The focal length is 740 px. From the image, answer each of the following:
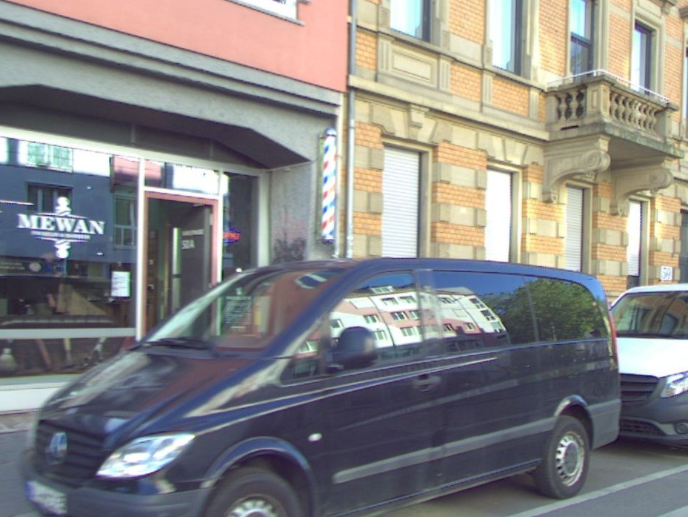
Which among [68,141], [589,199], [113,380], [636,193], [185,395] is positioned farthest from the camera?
[636,193]

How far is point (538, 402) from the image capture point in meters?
5.67

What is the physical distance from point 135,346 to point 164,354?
727mm

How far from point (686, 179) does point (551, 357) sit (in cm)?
1362

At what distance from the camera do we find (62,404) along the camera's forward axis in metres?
4.21

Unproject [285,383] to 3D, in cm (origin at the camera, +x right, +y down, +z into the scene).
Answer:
(-33, 67, 401)

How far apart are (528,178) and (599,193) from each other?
8.07 ft

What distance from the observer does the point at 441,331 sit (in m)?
4.93

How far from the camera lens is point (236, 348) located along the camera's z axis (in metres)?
4.14

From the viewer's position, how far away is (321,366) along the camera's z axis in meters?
4.30

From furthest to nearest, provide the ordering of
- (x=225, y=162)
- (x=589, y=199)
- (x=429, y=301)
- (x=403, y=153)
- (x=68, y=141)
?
(x=589, y=199) → (x=403, y=153) → (x=225, y=162) → (x=68, y=141) → (x=429, y=301)

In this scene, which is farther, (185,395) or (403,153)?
(403,153)

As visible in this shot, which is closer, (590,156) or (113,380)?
(113,380)

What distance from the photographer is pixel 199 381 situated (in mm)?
3822

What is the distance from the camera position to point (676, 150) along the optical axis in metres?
14.6

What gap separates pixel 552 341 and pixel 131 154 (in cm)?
590

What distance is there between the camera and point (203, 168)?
34.0ft

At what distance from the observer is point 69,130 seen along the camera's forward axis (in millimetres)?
9100

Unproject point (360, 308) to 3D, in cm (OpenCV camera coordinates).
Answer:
(12, 37, 566)

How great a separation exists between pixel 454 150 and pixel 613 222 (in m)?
5.09

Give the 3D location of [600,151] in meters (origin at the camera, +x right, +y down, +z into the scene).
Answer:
(4.41, -1.75, 12.94)

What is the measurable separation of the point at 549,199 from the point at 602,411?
809 cm
